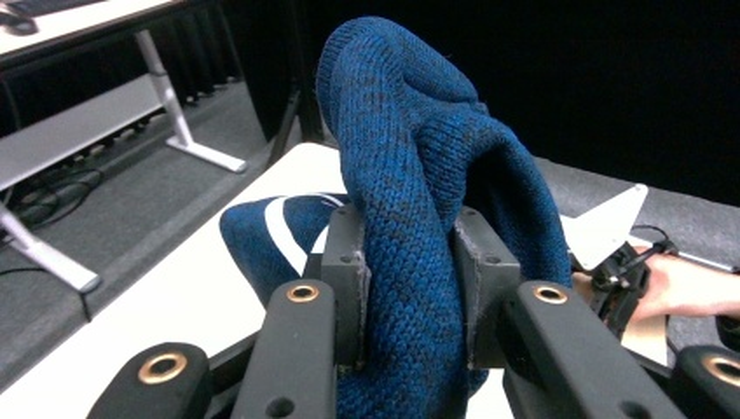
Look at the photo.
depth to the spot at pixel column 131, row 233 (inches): 59.4
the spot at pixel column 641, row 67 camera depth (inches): 32.4
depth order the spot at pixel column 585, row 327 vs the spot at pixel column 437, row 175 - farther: spot at pixel column 437, row 175
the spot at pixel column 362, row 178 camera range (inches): 3.5
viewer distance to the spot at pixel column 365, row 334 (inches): 3.2
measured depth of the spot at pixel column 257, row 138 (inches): 79.1
